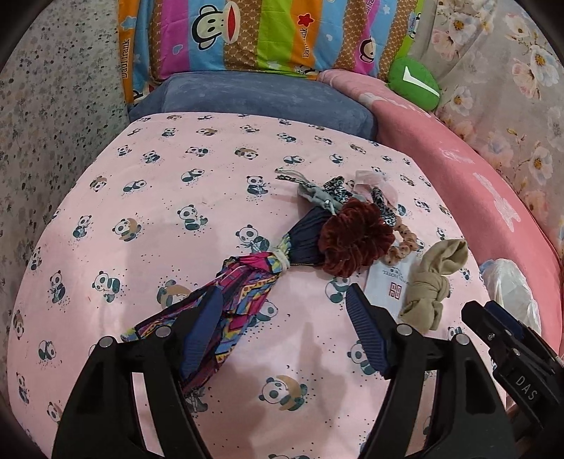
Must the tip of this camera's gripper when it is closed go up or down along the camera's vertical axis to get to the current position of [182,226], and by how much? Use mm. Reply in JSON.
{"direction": "up", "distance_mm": 38}

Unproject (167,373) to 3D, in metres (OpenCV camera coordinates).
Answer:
(-0.036, 0.045, 0.050)

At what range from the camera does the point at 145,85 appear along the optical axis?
22.97 inches

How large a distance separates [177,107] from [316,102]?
1.400 ft

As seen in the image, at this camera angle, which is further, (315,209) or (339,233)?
(315,209)

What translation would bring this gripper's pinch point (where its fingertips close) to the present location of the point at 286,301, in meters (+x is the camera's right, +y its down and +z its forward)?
(0.004, 0.027, 0.050)

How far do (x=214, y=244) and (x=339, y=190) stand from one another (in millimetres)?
148

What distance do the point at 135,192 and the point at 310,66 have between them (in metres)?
0.970

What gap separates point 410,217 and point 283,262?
0.229 metres

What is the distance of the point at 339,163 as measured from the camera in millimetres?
338

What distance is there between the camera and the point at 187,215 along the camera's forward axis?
0.707 ft

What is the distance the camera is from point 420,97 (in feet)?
2.911

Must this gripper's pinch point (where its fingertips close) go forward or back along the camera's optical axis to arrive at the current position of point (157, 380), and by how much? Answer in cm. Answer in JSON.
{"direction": "back", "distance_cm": 8.4}

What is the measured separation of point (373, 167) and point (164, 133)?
0.384 m

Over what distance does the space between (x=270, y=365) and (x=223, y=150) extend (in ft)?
0.941

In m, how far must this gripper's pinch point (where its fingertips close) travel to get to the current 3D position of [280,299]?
0.056

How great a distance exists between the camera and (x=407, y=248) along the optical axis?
0.670ft

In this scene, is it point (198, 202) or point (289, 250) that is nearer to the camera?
point (289, 250)

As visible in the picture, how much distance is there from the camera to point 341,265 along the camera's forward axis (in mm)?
183

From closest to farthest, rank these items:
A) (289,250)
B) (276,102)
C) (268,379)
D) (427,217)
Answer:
(268,379)
(289,250)
(427,217)
(276,102)

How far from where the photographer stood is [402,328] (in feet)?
0.234

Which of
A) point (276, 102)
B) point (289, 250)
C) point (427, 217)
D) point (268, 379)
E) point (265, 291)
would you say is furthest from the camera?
point (276, 102)

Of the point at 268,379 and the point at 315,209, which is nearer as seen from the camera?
the point at 268,379

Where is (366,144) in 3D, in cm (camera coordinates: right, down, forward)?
(18.6, -18.8, 43.0)

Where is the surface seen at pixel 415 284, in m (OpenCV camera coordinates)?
(0.134, 0.055, 0.184)

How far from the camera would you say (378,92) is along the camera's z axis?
0.758 meters

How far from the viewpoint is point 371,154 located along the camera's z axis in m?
0.395
